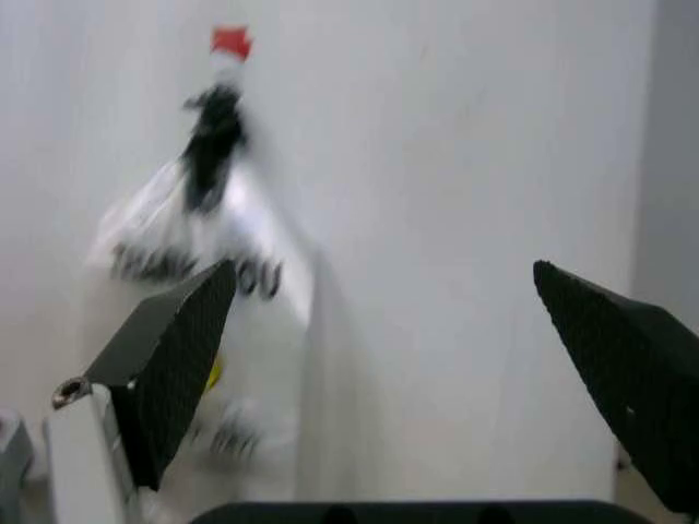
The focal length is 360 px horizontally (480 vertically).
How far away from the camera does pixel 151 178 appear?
1.612 ft

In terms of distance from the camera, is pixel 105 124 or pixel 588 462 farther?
pixel 105 124

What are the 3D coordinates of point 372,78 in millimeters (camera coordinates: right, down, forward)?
(33, -175, 439)

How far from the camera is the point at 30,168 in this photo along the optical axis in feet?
1.744

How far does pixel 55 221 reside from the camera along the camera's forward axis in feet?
1.705

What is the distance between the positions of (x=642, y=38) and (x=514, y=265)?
0.231 metres

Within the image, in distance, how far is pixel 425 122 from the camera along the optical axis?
0.426 metres

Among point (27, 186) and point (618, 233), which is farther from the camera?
point (27, 186)

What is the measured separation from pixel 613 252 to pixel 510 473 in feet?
0.708

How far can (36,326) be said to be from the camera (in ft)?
1.697

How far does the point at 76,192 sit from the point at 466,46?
559 mm

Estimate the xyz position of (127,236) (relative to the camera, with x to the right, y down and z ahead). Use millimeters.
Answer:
(-284, -29, 456)

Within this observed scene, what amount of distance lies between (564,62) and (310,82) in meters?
0.299

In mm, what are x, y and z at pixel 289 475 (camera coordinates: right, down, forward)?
(-60, 168, 378)

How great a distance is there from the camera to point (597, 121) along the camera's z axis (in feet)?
1.284

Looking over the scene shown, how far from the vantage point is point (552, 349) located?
394 mm

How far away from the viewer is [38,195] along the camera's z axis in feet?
1.728

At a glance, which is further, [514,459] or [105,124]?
[105,124]

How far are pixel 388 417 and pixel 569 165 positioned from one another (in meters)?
0.300

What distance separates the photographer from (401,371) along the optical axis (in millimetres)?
421

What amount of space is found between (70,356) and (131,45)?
13.66 inches
